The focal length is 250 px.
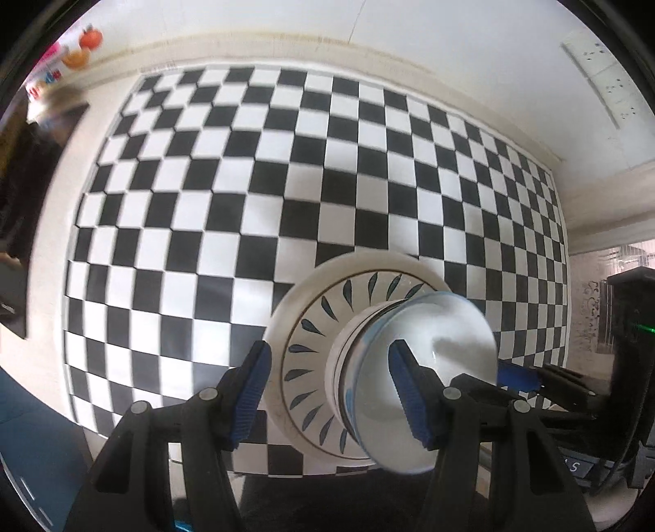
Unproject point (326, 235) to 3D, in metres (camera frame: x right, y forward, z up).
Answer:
(-0.004, 0.284, 0.049)

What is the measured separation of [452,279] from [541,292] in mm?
279

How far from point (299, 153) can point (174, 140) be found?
17.6 cm

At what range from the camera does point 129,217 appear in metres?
0.230

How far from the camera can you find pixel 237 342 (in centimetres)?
25.1

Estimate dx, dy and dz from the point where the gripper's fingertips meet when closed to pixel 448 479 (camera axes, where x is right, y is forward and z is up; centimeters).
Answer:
(2.8, -9.1, -1.2)

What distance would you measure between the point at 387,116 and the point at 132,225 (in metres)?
0.391

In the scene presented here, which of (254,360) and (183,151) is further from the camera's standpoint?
(183,151)

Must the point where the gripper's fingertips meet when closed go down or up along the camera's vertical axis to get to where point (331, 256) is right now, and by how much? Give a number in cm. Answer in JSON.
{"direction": "up", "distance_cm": 6.0}

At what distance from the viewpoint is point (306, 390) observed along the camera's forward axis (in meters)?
0.226

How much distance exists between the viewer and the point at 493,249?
350 millimetres

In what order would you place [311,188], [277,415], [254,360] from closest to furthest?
[254,360] < [277,415] < [311,188]

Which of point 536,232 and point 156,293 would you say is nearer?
point 156,293

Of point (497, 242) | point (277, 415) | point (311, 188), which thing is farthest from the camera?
point (497, 242)

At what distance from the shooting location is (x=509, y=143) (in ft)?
1.308

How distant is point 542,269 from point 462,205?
0.268m

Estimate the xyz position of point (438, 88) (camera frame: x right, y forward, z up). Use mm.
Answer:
(194, 324, 342)

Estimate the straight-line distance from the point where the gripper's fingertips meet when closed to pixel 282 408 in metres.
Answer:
0.132

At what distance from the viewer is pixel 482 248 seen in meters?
0.342

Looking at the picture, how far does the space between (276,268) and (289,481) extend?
0.889 ft

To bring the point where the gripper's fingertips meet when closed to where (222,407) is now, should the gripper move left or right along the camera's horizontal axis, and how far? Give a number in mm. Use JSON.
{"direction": "left", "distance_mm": 35}

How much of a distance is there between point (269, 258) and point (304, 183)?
3.94 inches

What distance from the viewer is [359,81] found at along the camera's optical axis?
32.1 cm

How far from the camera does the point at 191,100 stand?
257mm

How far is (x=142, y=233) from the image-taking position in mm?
233

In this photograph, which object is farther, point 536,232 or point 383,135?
point 536,232

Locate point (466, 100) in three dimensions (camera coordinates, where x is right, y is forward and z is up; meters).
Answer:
(0.257, 0.333, 0.337)
